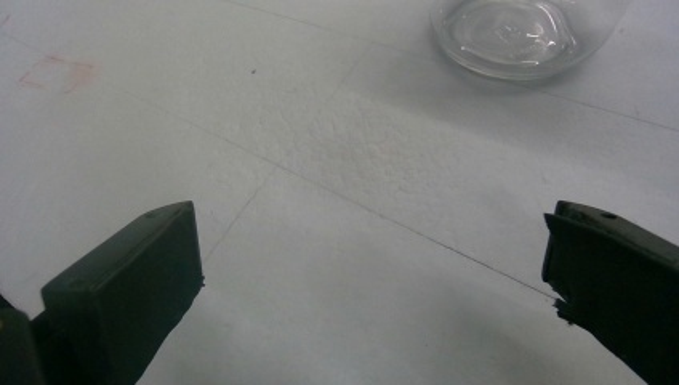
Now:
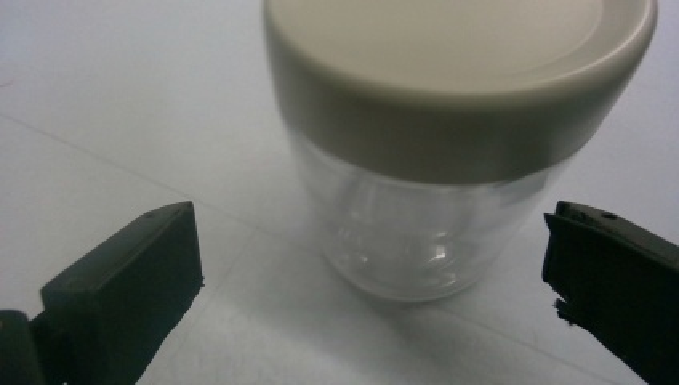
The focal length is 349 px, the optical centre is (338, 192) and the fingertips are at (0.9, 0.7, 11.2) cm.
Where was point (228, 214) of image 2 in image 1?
[342, 32]
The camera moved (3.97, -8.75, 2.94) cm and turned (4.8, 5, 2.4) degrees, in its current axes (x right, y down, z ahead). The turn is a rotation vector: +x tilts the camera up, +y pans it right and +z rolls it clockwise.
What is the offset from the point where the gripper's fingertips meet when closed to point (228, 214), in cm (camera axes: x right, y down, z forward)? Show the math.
Same point in image 1: (342, 32)
Lens distortion: small
With the camera's turn undone = (342, 32) rotated by (-4.8, -5, -2.4) degrees = (306, 66)
Parallax in y = 66 - 214 = -148 px
Pixels from centre = 66 - 192 = -126 px
Depth = (focal length · move down - pixels from centre · move ahead) / parallax = (349 · (-8.75) - (-126) · 2.94) / (-148) = (-3053.75 - (-370.44)) / (-148) = -2683.31 / (-148) = 18.1 cm
Right of the camera = (x - centre x) · depth / focal length = (228 - 338) · 18.1 / 349 = -5.7 cm
Down from the camera = (y - centre y) · depth / focal length = (214 - 192) · 18.1 / 349 = 1.1 cm
From the fingertips = (right, down, depth) - fingertips = (-5.7, 1.1, 18.1) - (0.9, 0.7, 11.2) = (-6.6, 0.4, 6.9) cm
Between the fingers? no
